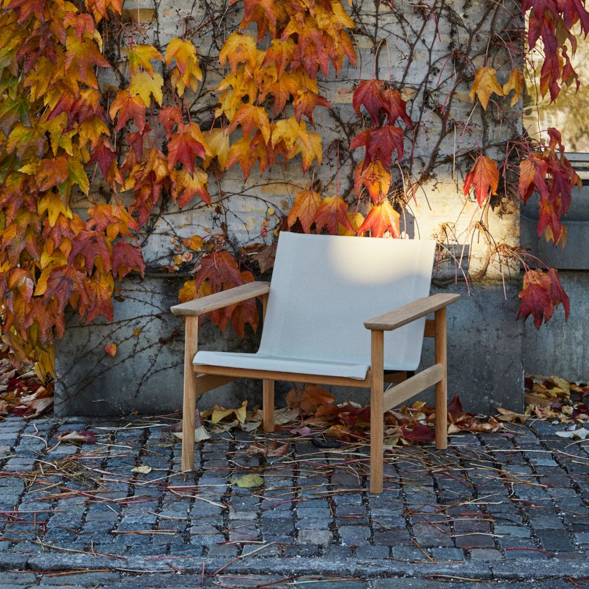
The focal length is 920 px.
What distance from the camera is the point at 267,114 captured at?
4.01m

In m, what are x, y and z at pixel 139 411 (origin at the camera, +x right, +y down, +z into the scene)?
(-0.70, 0.53, 4.16)

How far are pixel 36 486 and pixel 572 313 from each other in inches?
102

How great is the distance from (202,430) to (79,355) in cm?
75

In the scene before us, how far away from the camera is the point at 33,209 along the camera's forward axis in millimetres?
3913

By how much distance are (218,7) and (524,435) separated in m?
2.22

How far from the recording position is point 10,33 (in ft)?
12.4

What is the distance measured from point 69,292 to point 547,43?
7.28ft

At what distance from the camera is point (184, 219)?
4.08m

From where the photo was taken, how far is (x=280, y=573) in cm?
255

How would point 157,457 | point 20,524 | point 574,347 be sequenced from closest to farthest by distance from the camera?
point 20,524, point 157,457, point 574,347

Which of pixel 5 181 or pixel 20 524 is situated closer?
pixel 20 524

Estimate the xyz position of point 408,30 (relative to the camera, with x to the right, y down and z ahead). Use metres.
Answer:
(0.49, -1.12, 3.91)

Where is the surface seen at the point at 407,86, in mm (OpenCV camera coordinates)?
(485, -893, 3951)

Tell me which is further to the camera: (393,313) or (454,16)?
(454,16)

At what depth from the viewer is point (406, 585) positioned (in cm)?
248

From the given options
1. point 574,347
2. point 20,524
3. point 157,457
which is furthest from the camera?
point 574,347

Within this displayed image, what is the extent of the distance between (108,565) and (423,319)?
5.08 feet

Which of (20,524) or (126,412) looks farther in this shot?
(126,412)

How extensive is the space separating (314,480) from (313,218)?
1.18m

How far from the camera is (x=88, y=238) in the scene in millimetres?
3873

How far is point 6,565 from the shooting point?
102 inches

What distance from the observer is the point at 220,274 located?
12.9 feet
